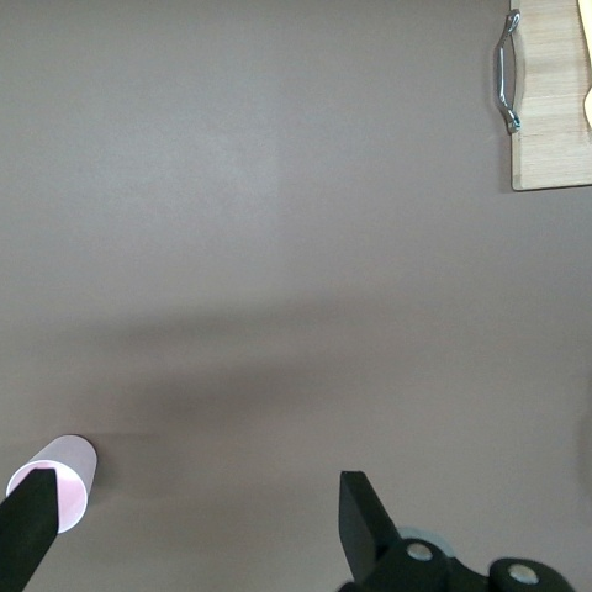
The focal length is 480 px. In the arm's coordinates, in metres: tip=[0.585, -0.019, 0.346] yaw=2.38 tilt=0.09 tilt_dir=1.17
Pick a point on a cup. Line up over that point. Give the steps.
Cup: pixel (69, 455)
Where the gripper would land: (210, 302)
Gap right in the picture ≈ -0.143 m
Gap up in the picture ≈ -0.139 m
Picture right, in the arm's axes = (cos(yaw), sin(yaw)) = (cos(2.38), sin(2.38)) = (-0.724, 0.690)
Picture up, in the arm's axes = (-sin(yaw), cos(yaw)) = (-0.690, -0.724)
Move = gap right × picture right + gap up × picture up = -0.143 × (-0.724, 0.690) + (-0.139) × (-0.690, -0.724) = (0.199, 0.002) m
Target = tip + move = (0.585, -0.019) + (0.199, 0.002) = (0.784, -0.017) m
Distance to move = √(0.199² + 0.002²) = 0.199 m
Lined up before moving (within 0.02 m)? 0.199 ≥ 0.02, so no
